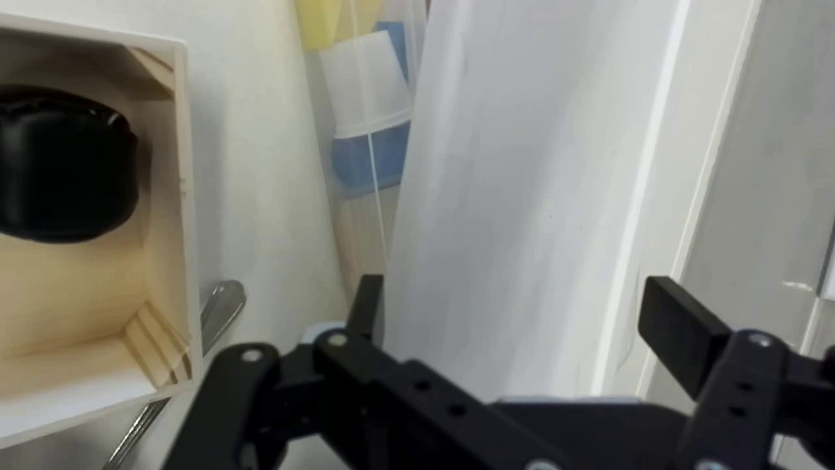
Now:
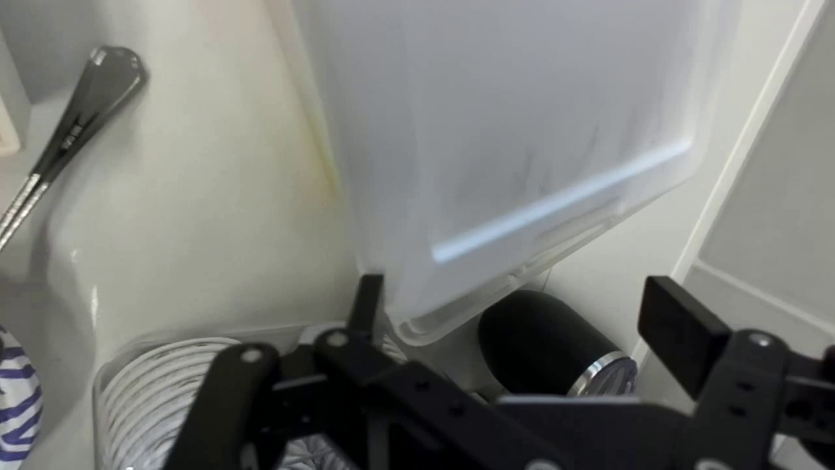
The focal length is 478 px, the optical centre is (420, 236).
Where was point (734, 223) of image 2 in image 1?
[668, 379]
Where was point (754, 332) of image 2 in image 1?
on the gripper
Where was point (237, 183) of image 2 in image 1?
hidden
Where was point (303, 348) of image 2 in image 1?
on the gripper
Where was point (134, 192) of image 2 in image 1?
hidden
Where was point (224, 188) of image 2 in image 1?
hidden
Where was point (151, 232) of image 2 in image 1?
hidden
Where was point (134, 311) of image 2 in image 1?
out of view
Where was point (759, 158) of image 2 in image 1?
hidden
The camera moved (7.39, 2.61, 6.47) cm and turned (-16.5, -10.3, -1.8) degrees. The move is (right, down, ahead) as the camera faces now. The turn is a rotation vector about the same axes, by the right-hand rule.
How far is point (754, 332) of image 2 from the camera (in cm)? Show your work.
Match in image 1: it moves with the camera, so can't triangulate
Depth: about 11.9 cm
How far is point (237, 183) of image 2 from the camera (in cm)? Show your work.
Match in image 1: hidden, so can't triangulate
Depth: about 25.6 cm
